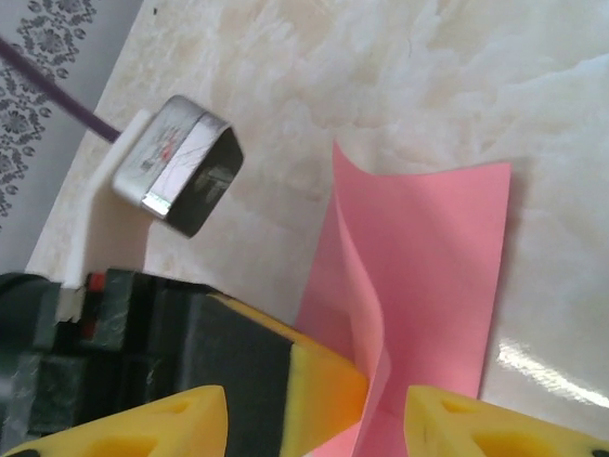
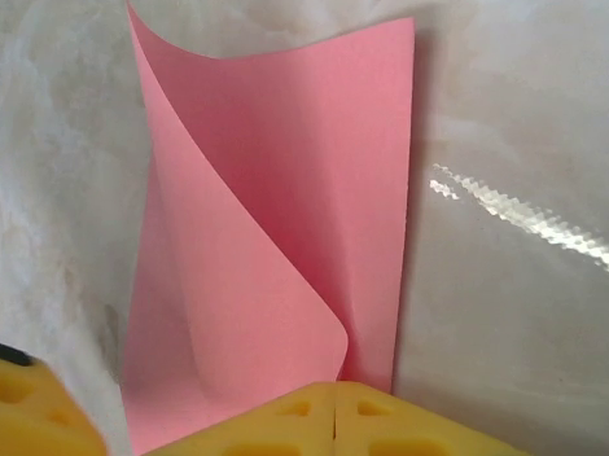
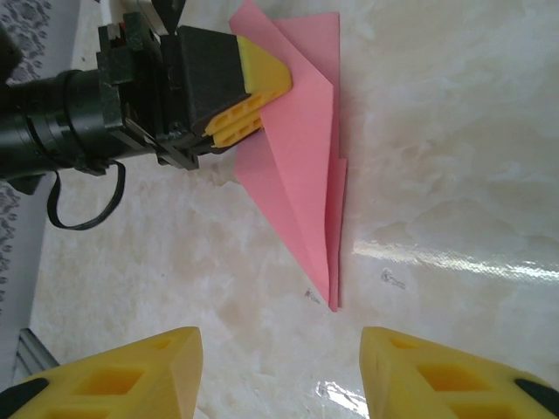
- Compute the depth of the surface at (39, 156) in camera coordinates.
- about 8 inches
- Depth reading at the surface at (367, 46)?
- about 8 inches
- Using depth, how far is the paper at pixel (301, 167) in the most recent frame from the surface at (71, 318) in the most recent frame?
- about 18 inches
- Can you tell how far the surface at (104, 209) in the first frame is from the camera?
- about 6 inches
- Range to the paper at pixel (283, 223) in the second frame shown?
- about 4 inches
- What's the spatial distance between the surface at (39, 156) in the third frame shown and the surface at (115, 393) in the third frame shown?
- about 7 inches
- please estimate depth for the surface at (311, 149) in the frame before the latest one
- about 4 inches
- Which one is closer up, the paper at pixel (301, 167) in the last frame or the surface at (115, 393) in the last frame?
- the surface at (115, 393) in the last frame
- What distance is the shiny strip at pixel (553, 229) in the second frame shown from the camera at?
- about 3 inches
